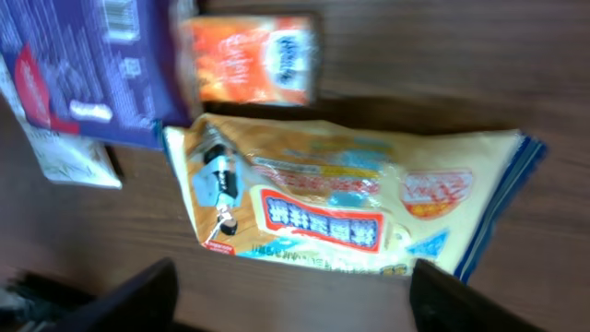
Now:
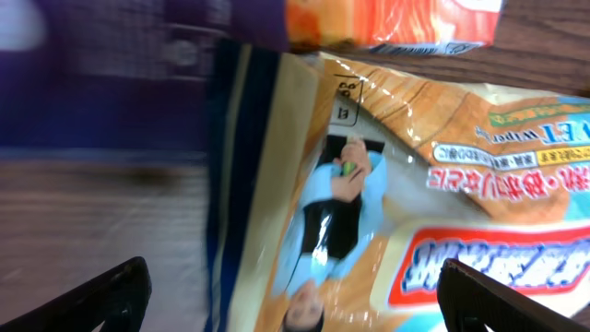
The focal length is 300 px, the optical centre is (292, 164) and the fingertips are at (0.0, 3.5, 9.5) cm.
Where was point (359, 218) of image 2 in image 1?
[236, 181]
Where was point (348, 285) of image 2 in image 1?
[243, 211]
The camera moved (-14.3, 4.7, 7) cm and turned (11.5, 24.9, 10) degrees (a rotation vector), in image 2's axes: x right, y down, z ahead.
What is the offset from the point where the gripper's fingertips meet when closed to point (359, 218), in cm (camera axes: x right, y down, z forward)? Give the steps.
Same point in image 1: (236, 181)
Lens distortion: small
Corrected for the turn = (236, 181) rotated by (-11.5, -24.9, -10) degrees = (84, 279)
Parallax in x = 84 - 359 = -275 px
Pixels from centre = 84 - 292 = -208 px
Depth = (focal length * move right - pixels from centre * move ahead) / parallax = (300 * (-14.3) - (-208) * 7) / (-275) = (-4290 - (-1456)) / (-275) = -2834 / (-275) = 10.3 cm
Right of the camera = (x - centre x) * depth / focal length = (359 - 292) * 10.3 / 300 = 2.3 cm
Down from the camera = (y - centre y) * depth / focal length = (218 - 164) * 10.3 / 300 = 1.9 cm
Offset = (right, down, depth) - fingertips = (2.3, 1.9, 10.3) - (0.0, 3.5, 9.5) = (2.3, -1.6, 0.8) cm
Between the fingers? maybe
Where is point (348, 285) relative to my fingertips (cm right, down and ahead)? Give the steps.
Same point in image 1: (243, 211)
Lens distortion: small
Corrected for the turn = (243, 211) rotated by (-11.5, -24.9, -10) degrees = (98, 316)
Parallax in x = 98 - 348 = -250 px
Pixels from centre = 98 - 292 = -194 px
Depth = (focal length * move right - pixels from centre * move ahead) / parallax = (300 * (-14.3) - (-194) * 7) / (-250) = (-4290 - (-1358)) / (-250) = -2932 / (-250) = 11.7 cm
Right of the camera = (x - centre x) * depth / focal length = (348 - 292) * 11.7 / 300 = 2.2 cm
Down from the camera = (y - centre y) * depth / focal length = (285 - 164) * 11.7 / 300 = 4.7 cm
Offset = (right, down, depth) - fingertips = (2.2, 4.7, 11.7) - (0.0, 3.5, 9.5) = (2.2, 1.2, 2.2) cm
Between the fingers? no
